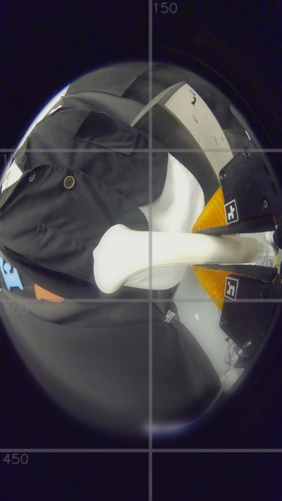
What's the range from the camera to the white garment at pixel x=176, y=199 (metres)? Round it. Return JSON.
{"answer_m": 0.28}
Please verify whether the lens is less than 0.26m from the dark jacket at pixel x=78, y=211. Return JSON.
{"answer": true}
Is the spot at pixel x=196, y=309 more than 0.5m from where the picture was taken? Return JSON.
{"answer": true}
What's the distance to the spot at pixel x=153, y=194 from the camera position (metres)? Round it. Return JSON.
{"answer_m": 0.26}
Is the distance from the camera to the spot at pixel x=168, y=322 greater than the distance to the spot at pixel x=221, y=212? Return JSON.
{"answer": true}
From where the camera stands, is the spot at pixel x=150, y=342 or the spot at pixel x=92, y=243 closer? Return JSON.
{"answer": "spot at pixel x=92, y=243"}
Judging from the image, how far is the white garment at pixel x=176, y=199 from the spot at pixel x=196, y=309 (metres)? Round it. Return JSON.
{"answer_m": 1.05}
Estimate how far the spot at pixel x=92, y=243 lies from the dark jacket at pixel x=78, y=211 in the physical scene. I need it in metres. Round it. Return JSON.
{"answer_m": 0.07}
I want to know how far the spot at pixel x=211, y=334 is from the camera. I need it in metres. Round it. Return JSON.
{"answer_m": 0.71}
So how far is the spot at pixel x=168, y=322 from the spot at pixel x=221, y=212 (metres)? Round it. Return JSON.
{"answer_m": 1.38}
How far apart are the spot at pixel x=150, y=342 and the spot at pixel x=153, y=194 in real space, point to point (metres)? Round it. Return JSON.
{"answer_m": 1.08}
